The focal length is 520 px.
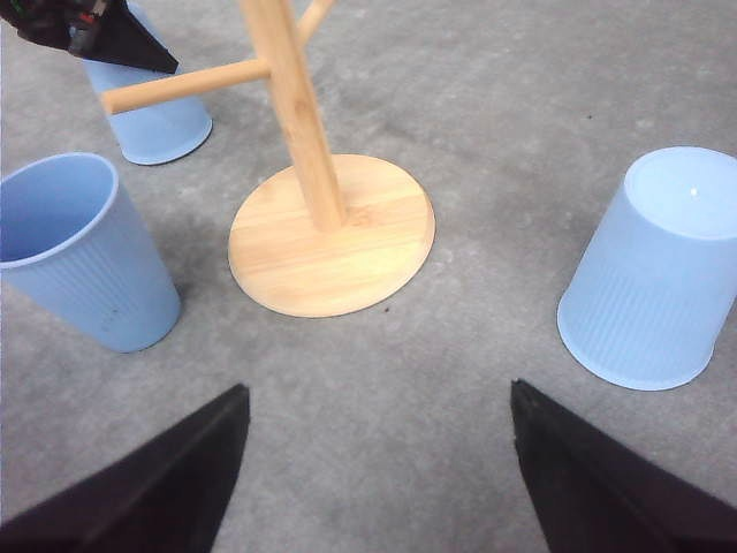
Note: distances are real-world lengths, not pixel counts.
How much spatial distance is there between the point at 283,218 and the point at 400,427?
0.575ft

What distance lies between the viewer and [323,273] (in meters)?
0.34

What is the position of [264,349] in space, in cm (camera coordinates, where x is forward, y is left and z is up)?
(33.0, 7.2, -4.7)

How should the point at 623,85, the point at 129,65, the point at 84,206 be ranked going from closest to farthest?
the point at 84,206, the point at 129,65, the point at 623,85

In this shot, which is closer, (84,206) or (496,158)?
(84,206)

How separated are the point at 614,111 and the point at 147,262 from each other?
0.37 metres

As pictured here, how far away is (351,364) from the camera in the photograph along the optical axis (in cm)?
31.5

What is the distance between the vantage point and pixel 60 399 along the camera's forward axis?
1.072 feet

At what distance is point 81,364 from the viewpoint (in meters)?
0.34

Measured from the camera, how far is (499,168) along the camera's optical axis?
0.40m

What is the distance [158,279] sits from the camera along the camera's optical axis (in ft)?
1.06

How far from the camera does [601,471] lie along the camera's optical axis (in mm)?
84

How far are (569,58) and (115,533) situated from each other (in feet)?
1.69

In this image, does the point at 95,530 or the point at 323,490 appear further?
the point at 323,490

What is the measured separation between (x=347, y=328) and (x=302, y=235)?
0.08m

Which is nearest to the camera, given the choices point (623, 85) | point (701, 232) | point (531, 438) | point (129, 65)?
point (531, 438)

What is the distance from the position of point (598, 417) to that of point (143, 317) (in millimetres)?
269

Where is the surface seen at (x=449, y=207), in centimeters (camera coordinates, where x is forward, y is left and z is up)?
(38.5, -5.3, 5.0)

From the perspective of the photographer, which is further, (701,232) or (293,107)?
(293,107)

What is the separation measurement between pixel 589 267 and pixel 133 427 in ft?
0.89

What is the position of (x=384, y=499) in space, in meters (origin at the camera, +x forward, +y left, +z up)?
(0.265, -0.003, -0.114)

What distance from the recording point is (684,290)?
0.23 m

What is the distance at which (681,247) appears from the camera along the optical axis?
21.6cm
